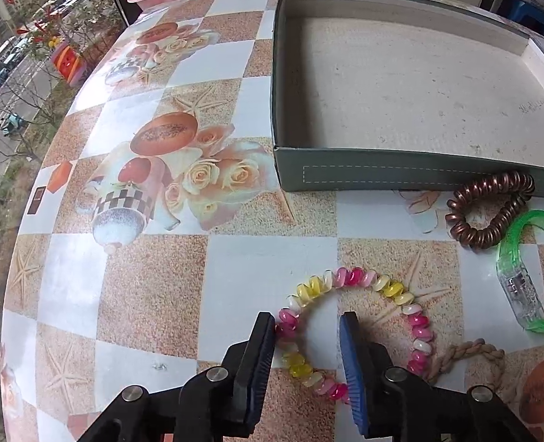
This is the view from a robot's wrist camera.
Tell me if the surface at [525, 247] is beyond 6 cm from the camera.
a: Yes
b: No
a: Yes

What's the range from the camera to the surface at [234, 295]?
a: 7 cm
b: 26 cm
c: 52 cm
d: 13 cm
d: 13 cm

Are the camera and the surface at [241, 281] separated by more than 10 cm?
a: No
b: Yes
b: Yes

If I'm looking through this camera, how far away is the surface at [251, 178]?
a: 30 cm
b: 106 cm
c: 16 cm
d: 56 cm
c: 16 cm

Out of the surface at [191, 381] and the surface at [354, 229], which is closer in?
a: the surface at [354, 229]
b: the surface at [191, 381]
b: the surface at [191, 381]

